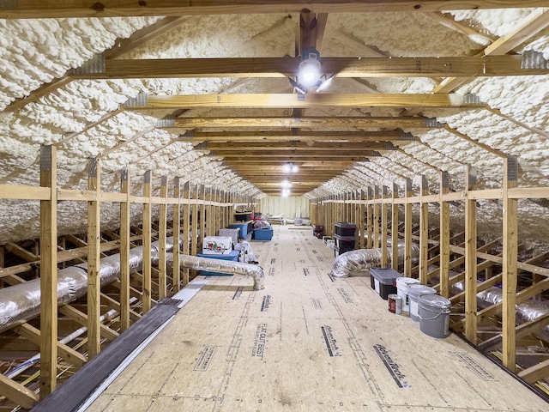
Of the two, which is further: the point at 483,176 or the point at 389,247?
the point at 389,247

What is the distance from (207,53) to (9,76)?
1.10 m

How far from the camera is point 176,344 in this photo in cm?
249

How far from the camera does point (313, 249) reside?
306 inches

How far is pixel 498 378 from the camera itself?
207 centimetres

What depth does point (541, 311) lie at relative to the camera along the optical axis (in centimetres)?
311

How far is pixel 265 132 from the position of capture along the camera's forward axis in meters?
3.29

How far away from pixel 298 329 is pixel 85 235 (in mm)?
4350

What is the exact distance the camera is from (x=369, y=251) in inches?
192

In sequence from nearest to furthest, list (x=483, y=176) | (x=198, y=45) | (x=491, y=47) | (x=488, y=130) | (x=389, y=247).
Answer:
1. (x=491, y=47)
2. (x=198, y=45)
3. (x=488, y=130)
4. (x=483, y=176)
5. (x=389, y=247)

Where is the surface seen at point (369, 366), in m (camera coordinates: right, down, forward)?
(0.74, 1.25, 2.18)

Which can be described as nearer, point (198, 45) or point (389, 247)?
point (198, 45)

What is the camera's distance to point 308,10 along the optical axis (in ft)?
3.61

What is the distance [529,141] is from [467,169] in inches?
21.5

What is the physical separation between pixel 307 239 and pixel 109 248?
679 centimetres

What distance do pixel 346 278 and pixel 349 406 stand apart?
3.08 meters

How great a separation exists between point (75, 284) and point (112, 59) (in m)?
2.32

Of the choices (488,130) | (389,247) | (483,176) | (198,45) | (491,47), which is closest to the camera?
(491,47)

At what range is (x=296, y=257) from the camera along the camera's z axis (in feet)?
21.4

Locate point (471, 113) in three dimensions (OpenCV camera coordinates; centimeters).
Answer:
(154, -72, 220)

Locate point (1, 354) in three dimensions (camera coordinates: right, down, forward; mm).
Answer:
(-3331, 1804, 3426)

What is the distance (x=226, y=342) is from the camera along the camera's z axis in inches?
99.6
